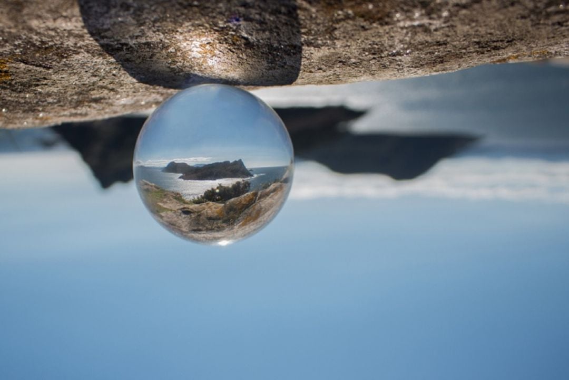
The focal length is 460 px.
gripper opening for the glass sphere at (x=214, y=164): 8.0 cm
